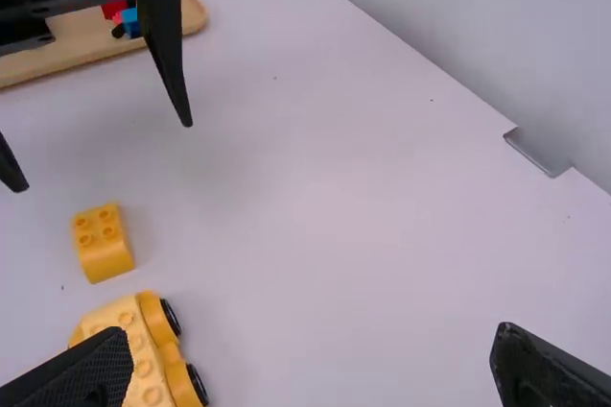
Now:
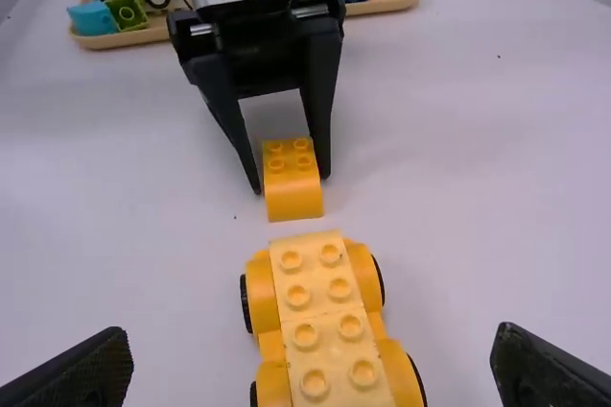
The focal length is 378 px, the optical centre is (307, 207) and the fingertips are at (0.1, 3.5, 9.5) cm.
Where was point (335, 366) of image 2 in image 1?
[134, 396]
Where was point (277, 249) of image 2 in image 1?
[87, 324]
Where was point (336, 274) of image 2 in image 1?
[130, 332]
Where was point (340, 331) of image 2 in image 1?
[137, 373]
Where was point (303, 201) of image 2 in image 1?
[114, 262]
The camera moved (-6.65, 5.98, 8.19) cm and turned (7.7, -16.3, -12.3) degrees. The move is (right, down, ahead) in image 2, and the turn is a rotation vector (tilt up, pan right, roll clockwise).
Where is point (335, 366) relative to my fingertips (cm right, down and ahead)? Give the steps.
Same point in image 1: (134, 396)
Lens distortion: small
Without the rotation = (134, 396) rotated by (-7.7, 16.3, 12.3) degrees = (205, 411)
Disparity in x = 205 - 335 = -130 px
Pixels from centre = 205 - 307 = -102 px
Depth = (focal length * move right - pixels from centre * move ahead) / disparity = (378 * (-6.65) - (-102) * 8.19) / (-130) = (-2513.7 - (-835.38)) / (-130) = -1678.32 / (-130) = 12.9 cm
Right of the camera = (x - centre x) * depth / focal length = (335 - 307) * 12.9 / 378 = 1.0 cm
Down from the camera = (y - centre y) * depth / focal length = (366 - 207) * 12.9 / 378 = 5.4 cm
From the fingertips = (right, down, depth) - fingertips = (1.0, 5.4, 12.9) - (0.1, 3.5, 9.5) = (0.9, 1.9, 3.4) cm
Would the fingertips close on that exact spot? no
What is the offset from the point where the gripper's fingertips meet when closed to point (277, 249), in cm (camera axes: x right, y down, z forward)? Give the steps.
Same point in image 1: (87, 324)
Lens distortion: small
Without the rotation = (87, 324) rotated by (-7.7, 16.3, 12.3) degrees = (185, 328)
Disparity in x = 185 - 277 = -92 px
Pixels from centre = 185 - 307 = -122 px
Depth = (focal length * move right - pixels from centre * move ahead) / disparity = (378 * (-6.65) - (-122) * 8.19) / (-92) = (-2513.7 - (-999.18)) / (-92) = -1514.52 / (-92) = 16.5 cm
Right of the camera = (x - centre x) * depth / focal length = (277 - 307) * 16.5 / 378 = -1.3 cm
Down from the camera = (y - centre y) * depth / focal length = (249 - 207) * 16.5 / 378 = 1.8 cm
From the fingertips = (right, down, depth) - fingertips = (-1.3, 1.8, 16.5) - (0.1, 3.5, 9.5) = (-1.4, -1.7, 7.0) cm
Would the fingertips close on that exact spot? no
